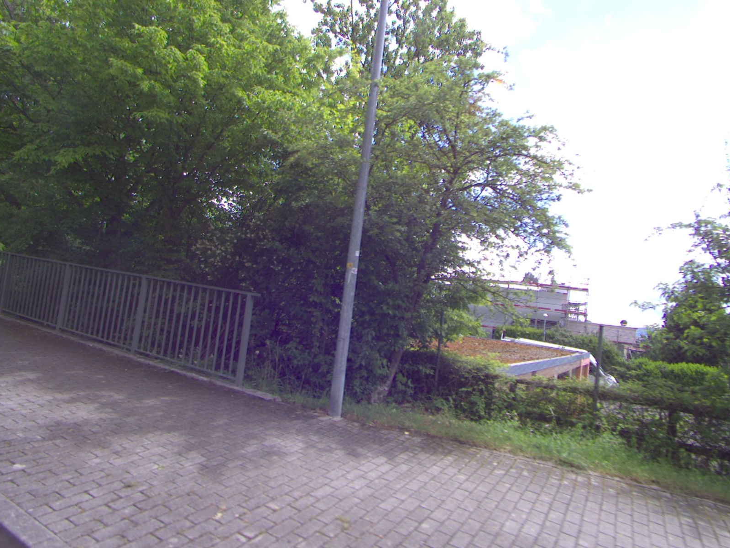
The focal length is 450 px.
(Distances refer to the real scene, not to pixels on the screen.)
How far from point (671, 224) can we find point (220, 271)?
6.49 m

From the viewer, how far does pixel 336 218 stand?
5.64 metres

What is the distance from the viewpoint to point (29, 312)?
7.89 m

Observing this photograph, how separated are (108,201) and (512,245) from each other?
7.34 meters

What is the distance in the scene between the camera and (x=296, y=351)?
7.52 metres

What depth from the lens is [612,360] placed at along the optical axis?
29.6m

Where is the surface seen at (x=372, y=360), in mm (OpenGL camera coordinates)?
(98, -1096, -5909)

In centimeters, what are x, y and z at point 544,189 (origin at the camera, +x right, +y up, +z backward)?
(213, 96, -533)

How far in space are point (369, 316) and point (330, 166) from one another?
206cm

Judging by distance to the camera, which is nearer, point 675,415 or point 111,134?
point 675,415

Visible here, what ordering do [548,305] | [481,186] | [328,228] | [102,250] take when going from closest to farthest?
[328,228] → [481,186] → [102,250] → [548,305]

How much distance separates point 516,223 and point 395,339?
231cm

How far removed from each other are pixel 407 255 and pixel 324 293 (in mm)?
1239

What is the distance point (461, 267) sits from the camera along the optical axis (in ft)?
20.9

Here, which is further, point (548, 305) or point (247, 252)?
point (548, 305)

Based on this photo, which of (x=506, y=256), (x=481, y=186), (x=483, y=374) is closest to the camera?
(x=481, y=186)

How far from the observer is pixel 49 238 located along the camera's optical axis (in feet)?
34.0

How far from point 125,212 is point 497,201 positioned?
6.79 m

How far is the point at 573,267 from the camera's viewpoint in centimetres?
527

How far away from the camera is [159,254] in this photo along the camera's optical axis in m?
8.15

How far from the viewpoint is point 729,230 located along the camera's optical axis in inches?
204

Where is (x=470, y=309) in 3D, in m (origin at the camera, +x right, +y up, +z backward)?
(1.66, -0.54, -7.02)

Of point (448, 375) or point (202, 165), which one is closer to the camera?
point (448, 375)
